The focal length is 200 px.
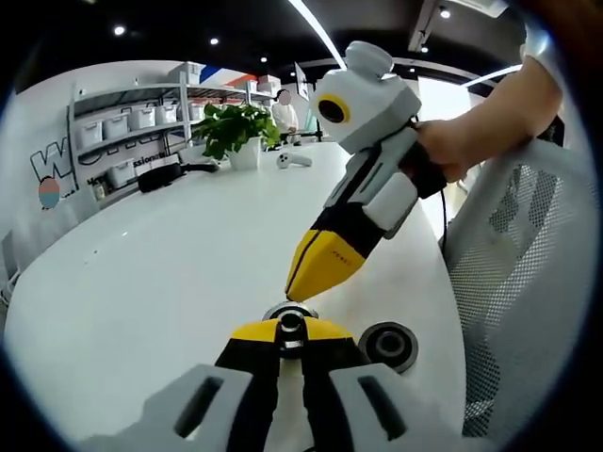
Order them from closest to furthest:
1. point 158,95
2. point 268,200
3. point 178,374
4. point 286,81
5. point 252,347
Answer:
point 252,347, point 178,374, point 268,200, point 158,95, point 286,81

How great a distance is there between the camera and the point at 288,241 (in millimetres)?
254

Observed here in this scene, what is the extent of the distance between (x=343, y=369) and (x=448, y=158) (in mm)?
166

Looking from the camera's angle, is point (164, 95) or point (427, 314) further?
point (164, 95)

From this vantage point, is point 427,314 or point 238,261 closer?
point 427,314

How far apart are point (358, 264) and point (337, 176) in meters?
0.460

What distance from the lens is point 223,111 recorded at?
2.199 feet

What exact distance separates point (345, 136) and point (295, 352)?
16.4cm

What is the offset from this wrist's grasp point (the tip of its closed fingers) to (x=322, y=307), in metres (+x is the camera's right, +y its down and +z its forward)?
(0.018, 0.007, 0.041)

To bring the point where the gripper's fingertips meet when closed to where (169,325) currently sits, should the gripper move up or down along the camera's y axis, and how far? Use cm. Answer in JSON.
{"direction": "down", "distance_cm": 2.9}

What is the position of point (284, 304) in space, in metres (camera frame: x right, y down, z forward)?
(-0.010, 0.054, 0.136)

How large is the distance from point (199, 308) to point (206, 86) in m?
3.167

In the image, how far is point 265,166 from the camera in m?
0.778

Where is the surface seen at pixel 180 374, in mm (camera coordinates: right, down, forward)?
(-86, 107, 98)

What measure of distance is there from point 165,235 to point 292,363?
0.307 m

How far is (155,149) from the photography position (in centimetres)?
210.0

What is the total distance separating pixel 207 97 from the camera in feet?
8.784

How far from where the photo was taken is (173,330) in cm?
13.4

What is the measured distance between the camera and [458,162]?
122 millimetres

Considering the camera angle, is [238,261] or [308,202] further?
[308,202]

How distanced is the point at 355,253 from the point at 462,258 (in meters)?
0.182

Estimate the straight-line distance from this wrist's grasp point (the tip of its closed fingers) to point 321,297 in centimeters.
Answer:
5.5

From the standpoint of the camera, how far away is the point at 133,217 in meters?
0.425

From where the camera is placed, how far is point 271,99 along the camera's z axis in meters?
3.924

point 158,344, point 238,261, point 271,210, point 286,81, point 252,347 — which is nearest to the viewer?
point 252,347

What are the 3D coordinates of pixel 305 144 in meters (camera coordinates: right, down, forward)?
(0.071, -0.729, 1.605)

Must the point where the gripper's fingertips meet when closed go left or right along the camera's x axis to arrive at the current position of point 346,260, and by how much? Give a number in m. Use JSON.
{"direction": "right", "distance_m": 0.025}
